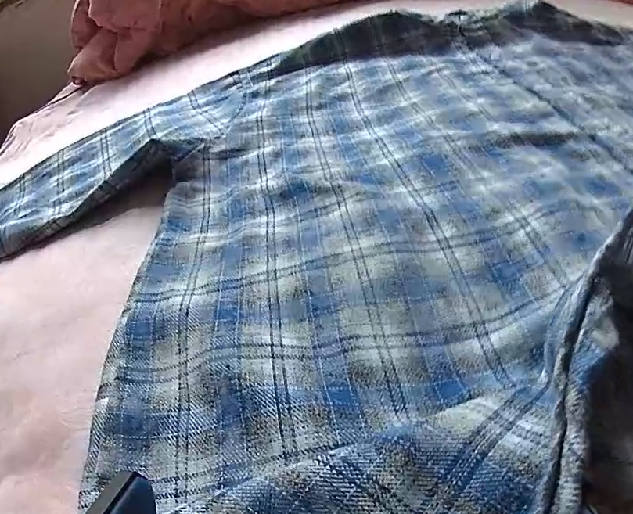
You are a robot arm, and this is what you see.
Is it pixel (291, 388) or pixel (259, 93) that's closer to the camera?
=> pixel (291, 388)
How far does pixel (591, 325) lie from the point of view of this shot?
=> approximately 116 mm
How much distance separates the camera from pixel (561, 256)?
=> approximately 186 mm
How far away does pixel (188, 175) sit from the point where this was shot?
=> approximately 330 mm
Can you tell how far pixel (355, 461) is from the camera?
=> approximately 113 mm
Pixel (612, 278) — depth?
=> approximately 131 mm
Can you measure pixel (612, 278) to pixel (188, 175)?
=> approximately 278 mm
